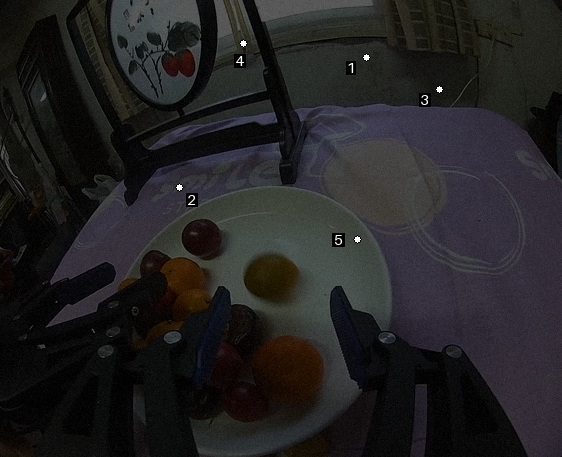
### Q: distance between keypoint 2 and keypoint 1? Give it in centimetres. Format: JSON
{"value_cm": 79.6}

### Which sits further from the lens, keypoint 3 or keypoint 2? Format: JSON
{"value": "keypoint 3"}

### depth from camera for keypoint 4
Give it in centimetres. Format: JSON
{"value_cm": 71.5}

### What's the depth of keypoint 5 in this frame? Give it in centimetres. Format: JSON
{"value_cm": 18.5}

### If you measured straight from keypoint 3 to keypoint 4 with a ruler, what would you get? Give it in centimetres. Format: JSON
{"value_cm": 78.3}

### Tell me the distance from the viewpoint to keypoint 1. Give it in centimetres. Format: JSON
{"value_cm": 66.6}

